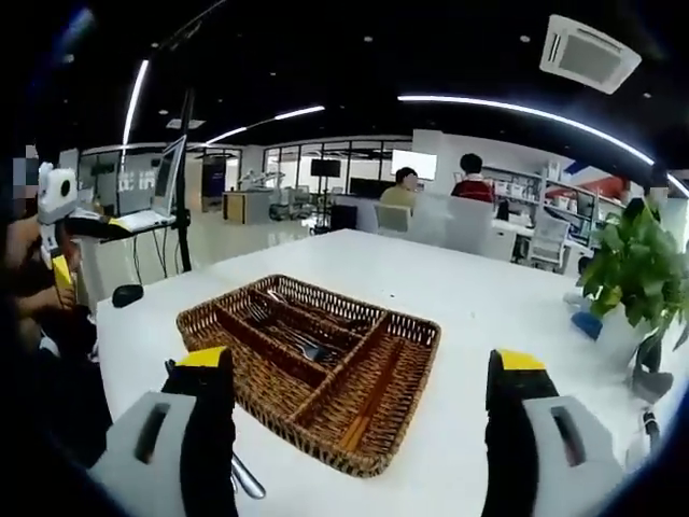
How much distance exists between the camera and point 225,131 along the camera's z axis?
470.9cm

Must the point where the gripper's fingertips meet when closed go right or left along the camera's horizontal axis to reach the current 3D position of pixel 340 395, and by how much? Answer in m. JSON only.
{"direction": "left", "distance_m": 0.031}

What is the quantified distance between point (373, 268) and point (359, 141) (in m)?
5.462

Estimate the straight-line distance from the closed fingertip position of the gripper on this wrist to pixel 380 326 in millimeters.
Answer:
220

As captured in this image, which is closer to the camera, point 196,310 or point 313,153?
point 196,310

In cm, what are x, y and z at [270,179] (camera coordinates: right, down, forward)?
(-219.0, -182.6, 531.2)

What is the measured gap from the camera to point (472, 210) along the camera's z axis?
1.058 meters

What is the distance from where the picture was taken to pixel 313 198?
5416 mm

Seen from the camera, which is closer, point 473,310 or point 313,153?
point 473,310

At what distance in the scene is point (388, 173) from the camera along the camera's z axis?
5.370 metres

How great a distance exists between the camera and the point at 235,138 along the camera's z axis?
5.192m

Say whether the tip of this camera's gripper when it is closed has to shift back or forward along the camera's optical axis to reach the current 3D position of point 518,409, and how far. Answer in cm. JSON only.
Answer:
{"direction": "back", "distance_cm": 8.1}

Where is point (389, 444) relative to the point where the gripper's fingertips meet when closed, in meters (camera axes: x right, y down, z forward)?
(0.022, 0.146, 0.043)

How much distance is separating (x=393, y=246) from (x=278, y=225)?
4.209 metres

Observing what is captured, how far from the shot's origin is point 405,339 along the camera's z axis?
35.7 centimetres

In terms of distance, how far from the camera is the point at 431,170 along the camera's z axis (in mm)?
2920

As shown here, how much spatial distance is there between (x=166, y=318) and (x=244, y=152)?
629.6cm

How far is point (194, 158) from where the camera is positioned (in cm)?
444.0

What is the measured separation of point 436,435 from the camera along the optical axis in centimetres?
18.3

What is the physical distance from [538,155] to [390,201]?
4.251 m

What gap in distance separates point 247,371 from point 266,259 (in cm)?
49.6

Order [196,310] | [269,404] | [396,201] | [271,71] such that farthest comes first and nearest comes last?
1. [271,71]
2. [396,201]
3. [196,310]
4. [269,404]

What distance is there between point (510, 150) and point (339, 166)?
12.709 ft

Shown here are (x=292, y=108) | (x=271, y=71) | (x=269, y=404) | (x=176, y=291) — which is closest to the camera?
(x=269, y=404)

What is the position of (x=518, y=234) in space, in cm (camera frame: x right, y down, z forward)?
(205.6, -21.2, 236.3)

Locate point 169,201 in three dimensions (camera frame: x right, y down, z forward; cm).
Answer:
(-54.7, -14.3, 48.6)
